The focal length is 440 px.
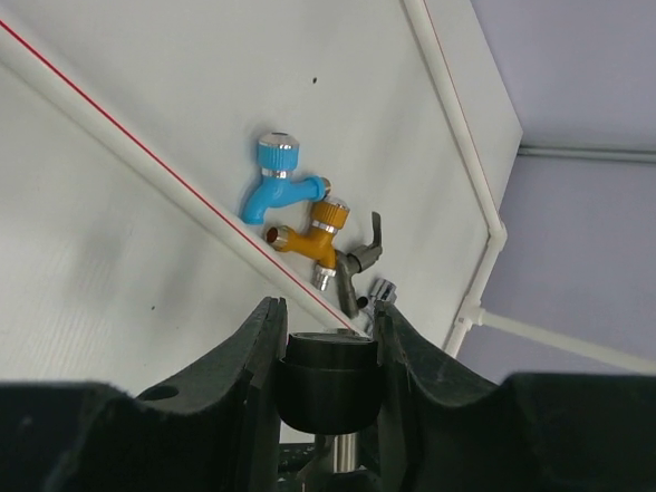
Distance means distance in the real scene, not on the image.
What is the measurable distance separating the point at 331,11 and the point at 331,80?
6.9 centimetres

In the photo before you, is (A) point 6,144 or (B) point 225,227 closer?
(A) point 6,144

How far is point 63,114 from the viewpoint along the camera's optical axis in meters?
0.292

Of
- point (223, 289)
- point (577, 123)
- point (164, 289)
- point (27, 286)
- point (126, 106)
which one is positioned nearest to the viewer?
point (27, 286)

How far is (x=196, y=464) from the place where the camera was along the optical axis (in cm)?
5.4

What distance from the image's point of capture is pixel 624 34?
0.639m

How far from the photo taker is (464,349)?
94.6cm

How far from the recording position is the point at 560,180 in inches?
37.95

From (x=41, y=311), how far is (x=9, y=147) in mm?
111

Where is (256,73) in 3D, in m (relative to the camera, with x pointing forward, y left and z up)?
(0.404, 0.066, 0.159)

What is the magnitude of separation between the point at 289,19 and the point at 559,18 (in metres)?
0.476

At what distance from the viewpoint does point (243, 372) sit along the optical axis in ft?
0.270

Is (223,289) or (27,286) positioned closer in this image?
(27,286)

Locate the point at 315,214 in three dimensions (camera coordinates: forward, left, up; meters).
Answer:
(0.480, 0.014, 0.034)

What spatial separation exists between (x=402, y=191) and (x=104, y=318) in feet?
1.407

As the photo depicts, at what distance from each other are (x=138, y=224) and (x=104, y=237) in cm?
2.8

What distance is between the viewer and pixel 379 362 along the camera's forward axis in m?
0.090

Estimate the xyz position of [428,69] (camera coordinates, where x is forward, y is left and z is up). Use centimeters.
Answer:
(62.8, -14.6, 25.4)

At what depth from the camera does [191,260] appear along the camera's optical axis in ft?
1.270

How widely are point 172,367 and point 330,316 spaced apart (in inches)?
7.66

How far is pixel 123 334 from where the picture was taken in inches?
13.84

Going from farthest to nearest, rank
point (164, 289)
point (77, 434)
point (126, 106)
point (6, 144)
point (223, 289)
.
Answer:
point (223, 289), point (164, 289), point (126, 106), point (6, 144), point (77, 434)

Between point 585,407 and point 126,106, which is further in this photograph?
point 126,106
